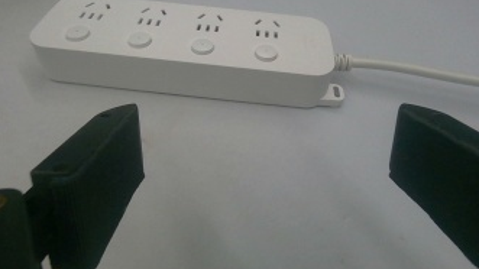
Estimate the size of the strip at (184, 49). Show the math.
True span: about 19.9 cm
Endpoints: (31, 34), (333, 65)
Span in pixels = sqrt((333 - 31)^2 + (65 - 34)^2) = 304 px
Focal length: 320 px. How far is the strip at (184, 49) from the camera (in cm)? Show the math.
Depth = focal length * true span / span in pixels = 320 * 19.9 / 304 = 20.9 cm
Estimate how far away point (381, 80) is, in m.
0.247
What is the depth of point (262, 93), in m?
0.211
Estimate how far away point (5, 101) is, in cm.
20.5
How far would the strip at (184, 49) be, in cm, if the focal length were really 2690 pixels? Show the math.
Depth = focal length * true span / span in pixels = 2690 * 19.9 / 304 = 176.1 cm
